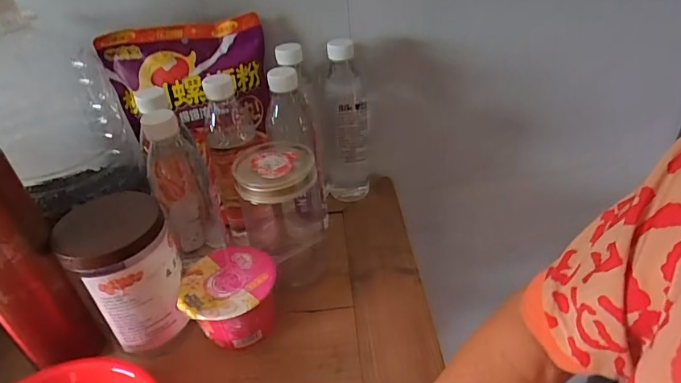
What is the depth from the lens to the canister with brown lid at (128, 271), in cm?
47.2
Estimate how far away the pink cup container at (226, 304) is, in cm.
49.3
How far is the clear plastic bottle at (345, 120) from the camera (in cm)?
62.4
